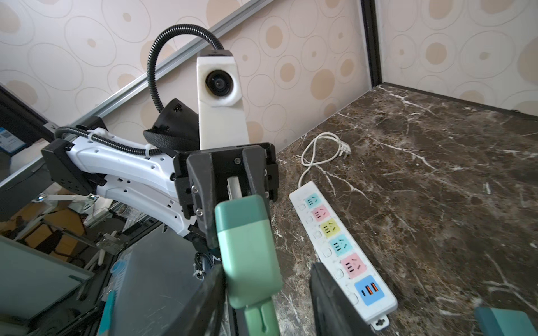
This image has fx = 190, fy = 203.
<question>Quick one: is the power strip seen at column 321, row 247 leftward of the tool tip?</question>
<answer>no</answer>
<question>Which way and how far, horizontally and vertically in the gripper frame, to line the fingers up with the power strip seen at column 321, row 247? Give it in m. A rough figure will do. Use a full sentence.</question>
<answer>To line the gripper up with the power strip seen at column 321, row 247 in its own frame, it should move 0.11 m to the right and 0.23 m down.</answer>
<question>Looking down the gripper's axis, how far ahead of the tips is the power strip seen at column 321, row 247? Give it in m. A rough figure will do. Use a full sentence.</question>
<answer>The axial distance from the jaws to the power strip seen at column 321, row 247 is 0.22 m.</answer>
